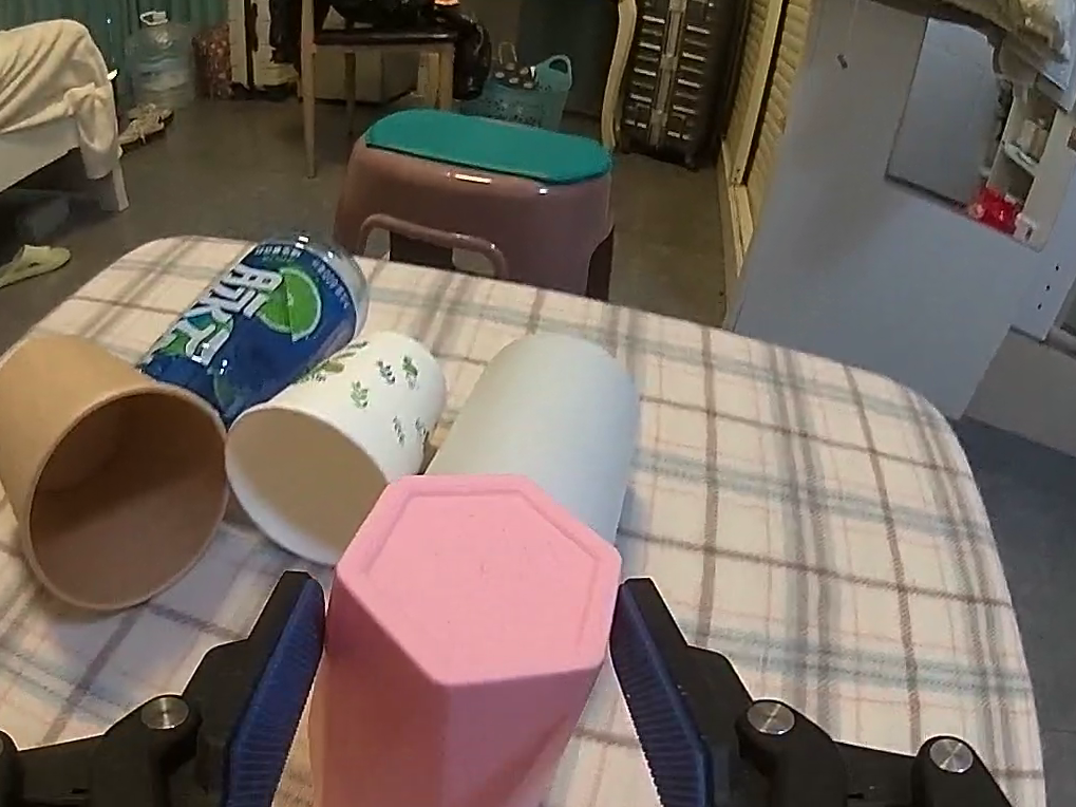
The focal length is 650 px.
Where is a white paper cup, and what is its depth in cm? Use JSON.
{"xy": [313, 456], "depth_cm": 21.8}
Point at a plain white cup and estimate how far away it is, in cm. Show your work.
Position in the image: (553, 409)
Endpoints: (471, 392), (633, 454)
Apparent size = sqrt((633 - 471)^2 + (454 - 392)^2) = 173 px
Actual size ≈ 6.3 cm
Distance from the camera = focal length * actual size / apparent size = 650 * 6.3 / 173 = 23.7 cm
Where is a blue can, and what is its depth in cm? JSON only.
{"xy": [296, 299], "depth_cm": 27.7}
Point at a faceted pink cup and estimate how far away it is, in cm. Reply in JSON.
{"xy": [471, 599], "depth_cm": 10.2}
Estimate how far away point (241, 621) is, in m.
0.22
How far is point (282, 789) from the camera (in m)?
0.18
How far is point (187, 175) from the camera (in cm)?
182.7
